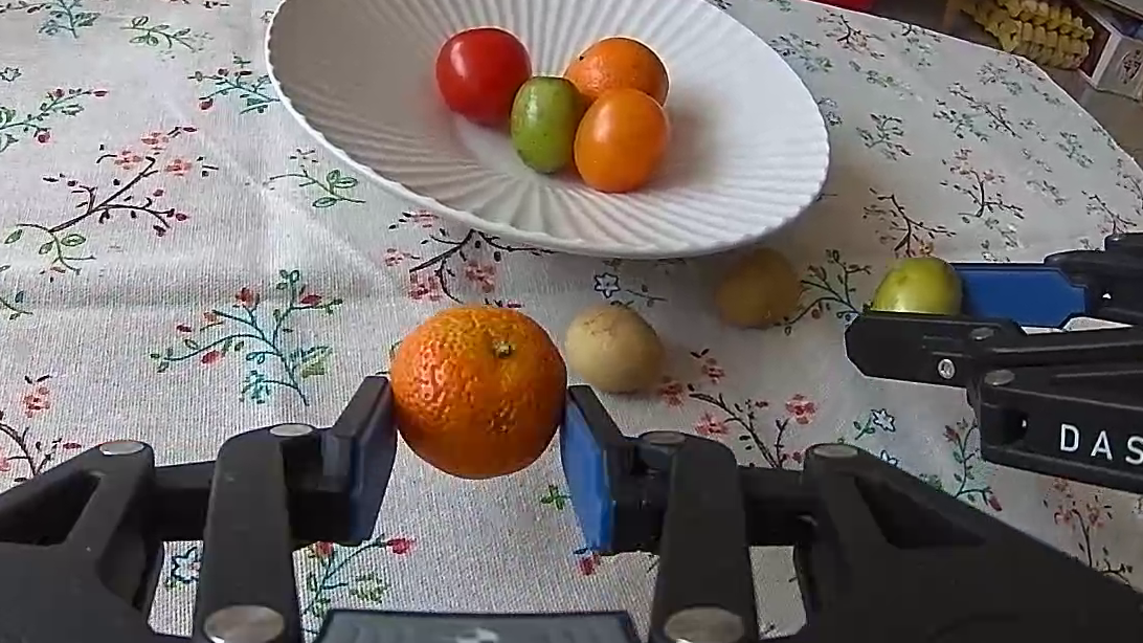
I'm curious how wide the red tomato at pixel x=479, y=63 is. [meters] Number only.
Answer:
0.03
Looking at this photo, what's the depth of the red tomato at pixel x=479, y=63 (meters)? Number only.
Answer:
0.29
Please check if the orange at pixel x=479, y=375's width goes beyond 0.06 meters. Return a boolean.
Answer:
False
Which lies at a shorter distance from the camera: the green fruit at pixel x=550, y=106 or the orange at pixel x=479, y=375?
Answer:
orange
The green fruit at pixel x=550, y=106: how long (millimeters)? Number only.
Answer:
33
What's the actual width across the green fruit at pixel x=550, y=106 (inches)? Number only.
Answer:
1
